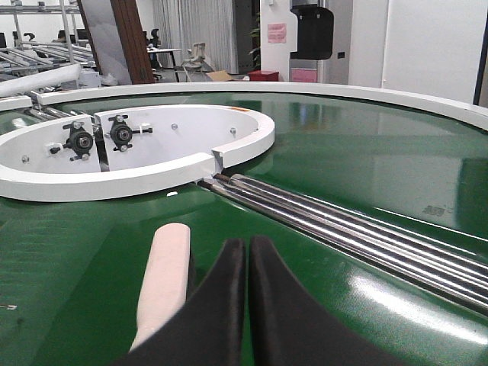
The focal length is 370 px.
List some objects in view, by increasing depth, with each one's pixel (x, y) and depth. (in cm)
1. beige rounded block: [165, 281], 30.6 cm
2. metal rod: [471, 291], 37.0 cm
3. black metal valve: [79, 139], 98.7 cm
4. black metal valve: [121, 134], 107.3 cm
5. white curved tray: [187, 143], 113.4 cm
6. metal rod: [42, 116], 124.2 cm
7. metal rod: [58, 113], 126.7 cm

